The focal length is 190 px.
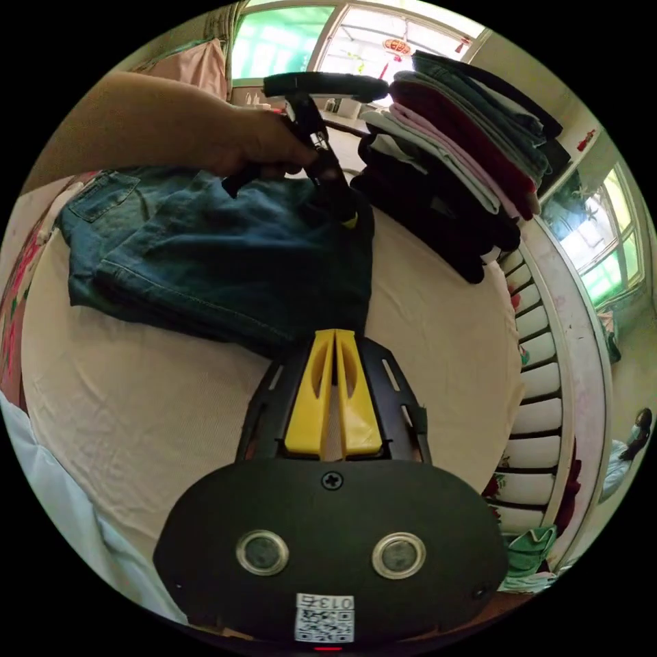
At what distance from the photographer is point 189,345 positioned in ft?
0.554

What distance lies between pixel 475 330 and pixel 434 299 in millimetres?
116

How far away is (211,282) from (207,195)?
0.176 m

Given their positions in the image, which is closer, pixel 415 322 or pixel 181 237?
pixel 181 237

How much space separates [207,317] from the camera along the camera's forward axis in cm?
16.0

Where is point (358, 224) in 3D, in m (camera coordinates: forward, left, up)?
(0.248, -0.046, 0.158)

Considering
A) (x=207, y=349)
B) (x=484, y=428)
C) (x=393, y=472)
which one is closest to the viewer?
(x=393, y=472)

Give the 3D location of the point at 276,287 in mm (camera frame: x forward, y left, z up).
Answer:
(190, 51, 48)

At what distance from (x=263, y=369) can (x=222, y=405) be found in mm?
54

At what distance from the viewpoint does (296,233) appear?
22.1cm

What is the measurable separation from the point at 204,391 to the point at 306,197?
0.948ft

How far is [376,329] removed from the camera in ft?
0.781

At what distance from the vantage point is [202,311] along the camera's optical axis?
160 mm

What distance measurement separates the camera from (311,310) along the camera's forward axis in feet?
0.635

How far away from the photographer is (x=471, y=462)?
0.672ft

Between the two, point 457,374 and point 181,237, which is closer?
point 181,237

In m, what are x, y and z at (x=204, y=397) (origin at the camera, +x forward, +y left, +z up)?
(0.160, 0.118, -0.062)

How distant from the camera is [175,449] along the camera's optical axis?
0.135 metres

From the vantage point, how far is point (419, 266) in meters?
0.309

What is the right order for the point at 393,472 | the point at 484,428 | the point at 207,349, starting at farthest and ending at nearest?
the point at 484,428 > the point at 207,349 > the point at 393,472

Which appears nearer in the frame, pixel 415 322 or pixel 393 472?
pixel 393 472

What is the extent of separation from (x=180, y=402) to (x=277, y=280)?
0.524 feet

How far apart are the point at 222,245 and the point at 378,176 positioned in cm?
32.0
